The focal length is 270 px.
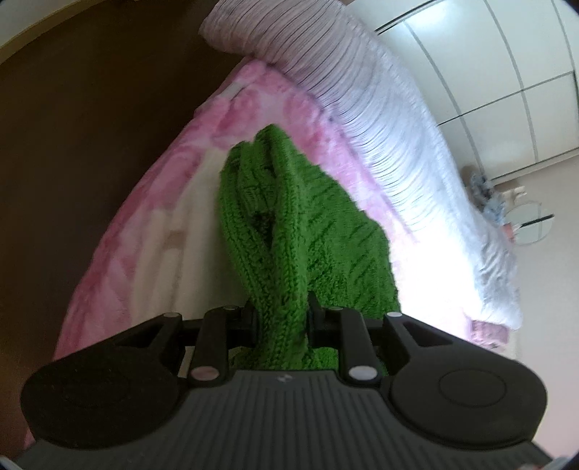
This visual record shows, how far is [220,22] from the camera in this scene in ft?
1.280

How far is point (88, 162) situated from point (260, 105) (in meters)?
0.706

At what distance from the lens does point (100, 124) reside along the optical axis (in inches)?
29.54

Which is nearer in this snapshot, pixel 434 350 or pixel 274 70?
pixel 434 350

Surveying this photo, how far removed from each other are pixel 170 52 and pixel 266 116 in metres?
1.079

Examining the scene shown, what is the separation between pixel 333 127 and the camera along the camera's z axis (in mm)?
471

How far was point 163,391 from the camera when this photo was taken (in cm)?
5.0

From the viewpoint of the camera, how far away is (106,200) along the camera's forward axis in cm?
73.9

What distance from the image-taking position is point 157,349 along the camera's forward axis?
0.067 meters

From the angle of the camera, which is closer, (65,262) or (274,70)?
(274,70)

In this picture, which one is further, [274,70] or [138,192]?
[274,70]

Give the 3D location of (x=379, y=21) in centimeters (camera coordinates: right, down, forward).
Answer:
(63.4, -137.5, 128.3)

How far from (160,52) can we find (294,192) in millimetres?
1299

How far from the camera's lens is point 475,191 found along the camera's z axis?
1.879 metres

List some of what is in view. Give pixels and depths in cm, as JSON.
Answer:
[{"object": "pale lilac pleated bedcover", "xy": [380, 119], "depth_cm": 45.4}, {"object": "green knitted garment", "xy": [290, 224], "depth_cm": 12.8}, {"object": "dark floor", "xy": [91, 127], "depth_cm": 72.3}]

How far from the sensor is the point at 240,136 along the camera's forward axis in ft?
1.087

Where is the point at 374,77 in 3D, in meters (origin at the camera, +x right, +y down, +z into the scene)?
(0.178, -0.298, 0.440)

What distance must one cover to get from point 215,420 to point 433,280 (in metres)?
0.873
